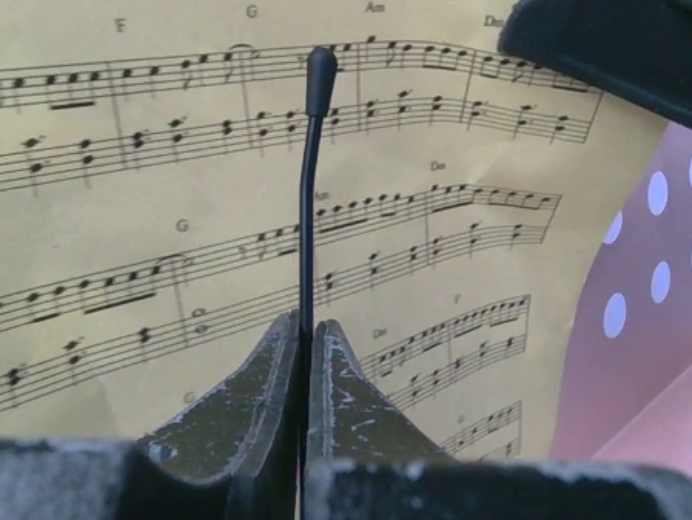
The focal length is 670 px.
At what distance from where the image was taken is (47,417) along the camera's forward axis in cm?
14.5

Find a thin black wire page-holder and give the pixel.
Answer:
(309,187)

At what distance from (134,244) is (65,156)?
0.024m

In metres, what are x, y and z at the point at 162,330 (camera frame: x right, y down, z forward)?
(-0.043, 0.017, 0.156)

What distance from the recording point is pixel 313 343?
0.409 feet

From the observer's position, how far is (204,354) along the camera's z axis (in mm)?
163

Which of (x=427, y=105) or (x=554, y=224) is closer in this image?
(x=427, y=105)

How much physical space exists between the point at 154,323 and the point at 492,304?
4.41 inches

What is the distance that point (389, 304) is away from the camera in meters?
0.191

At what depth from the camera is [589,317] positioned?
27.8 cm

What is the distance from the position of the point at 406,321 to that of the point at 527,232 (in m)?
0.050

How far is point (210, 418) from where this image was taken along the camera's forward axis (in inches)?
3.46

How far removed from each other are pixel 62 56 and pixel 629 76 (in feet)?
0.418

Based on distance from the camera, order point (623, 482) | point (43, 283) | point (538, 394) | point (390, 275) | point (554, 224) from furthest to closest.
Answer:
point (538, 394), point (554, 224), point (390, 275), point (43, 283), point (623, 482)

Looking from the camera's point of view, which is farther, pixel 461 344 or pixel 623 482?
pixel 461 344

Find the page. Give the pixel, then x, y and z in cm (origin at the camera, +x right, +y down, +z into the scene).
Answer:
(73,219), at (-5.7, -0.8, 13.8)

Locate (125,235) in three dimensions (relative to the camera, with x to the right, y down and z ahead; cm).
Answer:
(-4.8, -0.5, 14.5)

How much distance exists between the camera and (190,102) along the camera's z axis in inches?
5.70

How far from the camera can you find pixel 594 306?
279mm
